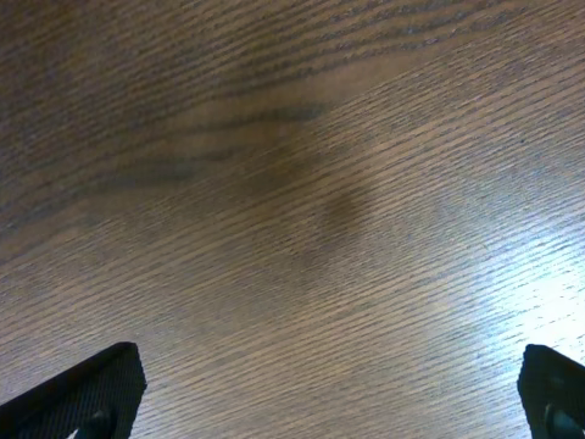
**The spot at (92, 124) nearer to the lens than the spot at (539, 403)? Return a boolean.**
False

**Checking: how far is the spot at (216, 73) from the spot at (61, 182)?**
About 74 mm

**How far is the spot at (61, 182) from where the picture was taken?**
About 160 mm

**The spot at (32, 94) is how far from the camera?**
About 155 mm

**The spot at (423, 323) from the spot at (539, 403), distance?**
About 71 mm

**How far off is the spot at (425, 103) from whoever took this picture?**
About 137 mm

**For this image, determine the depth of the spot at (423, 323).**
About 153 mm

